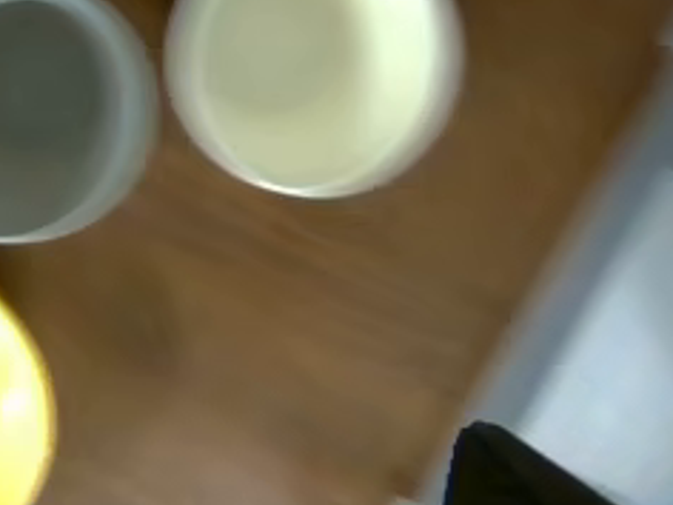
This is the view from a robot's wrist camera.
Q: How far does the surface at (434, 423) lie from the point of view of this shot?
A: ~39.7 centimetres.
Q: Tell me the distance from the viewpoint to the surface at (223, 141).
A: ~28.0 centimetres.
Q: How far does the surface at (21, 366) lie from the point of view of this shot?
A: ~32.3 centimetres.
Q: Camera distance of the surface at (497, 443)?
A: ~9.3 centimetres.
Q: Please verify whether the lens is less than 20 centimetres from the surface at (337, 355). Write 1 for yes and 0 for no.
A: 0
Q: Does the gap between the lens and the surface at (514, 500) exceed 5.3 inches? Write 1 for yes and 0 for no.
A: 0
